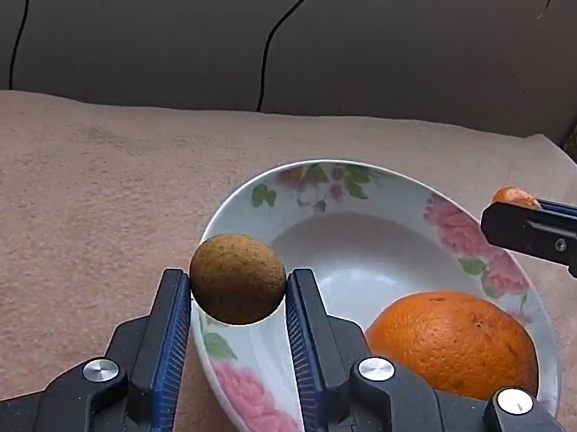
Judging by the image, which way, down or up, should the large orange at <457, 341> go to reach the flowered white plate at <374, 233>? up
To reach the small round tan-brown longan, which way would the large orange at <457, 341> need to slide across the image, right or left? left
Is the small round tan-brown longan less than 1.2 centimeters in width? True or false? false
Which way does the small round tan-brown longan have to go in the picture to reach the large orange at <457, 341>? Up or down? down
